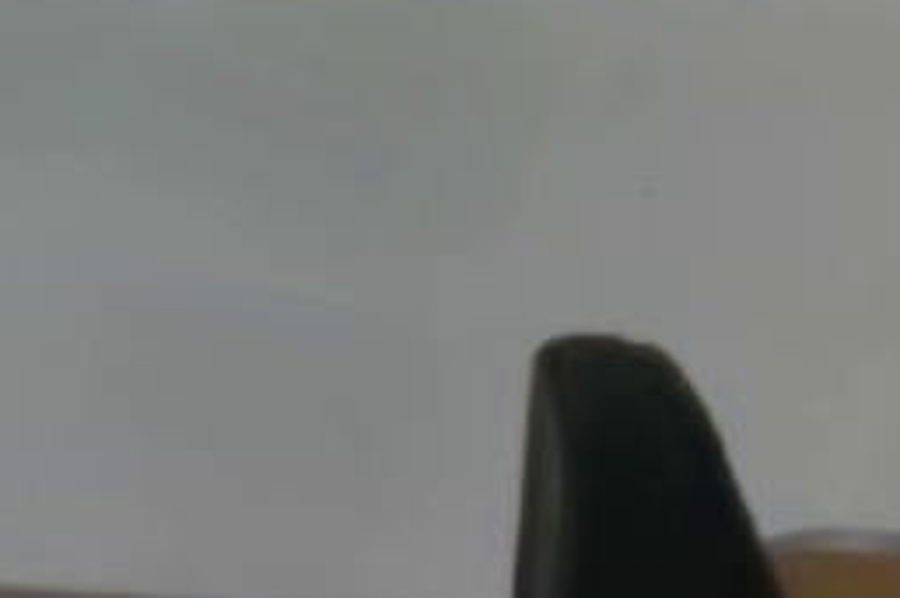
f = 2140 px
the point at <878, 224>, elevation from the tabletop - 0.000 m
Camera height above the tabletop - 0.453 m
